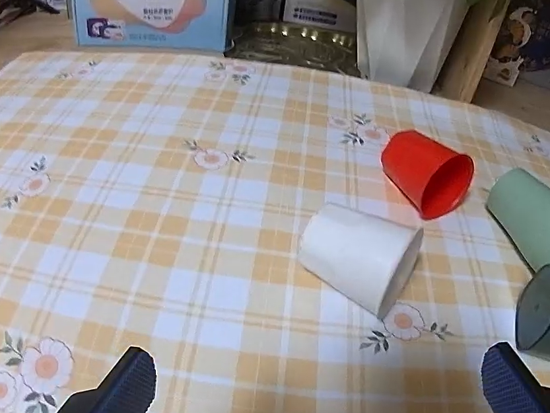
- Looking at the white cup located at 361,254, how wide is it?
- 5 cm
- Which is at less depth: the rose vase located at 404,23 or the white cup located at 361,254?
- the white cup
